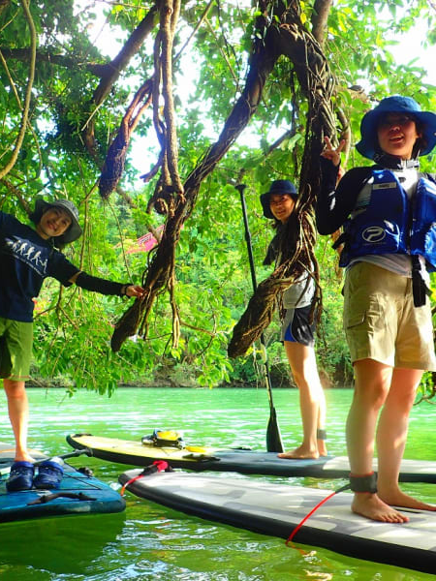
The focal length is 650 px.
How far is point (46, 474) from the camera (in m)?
2.863
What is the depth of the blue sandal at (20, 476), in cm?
280.9
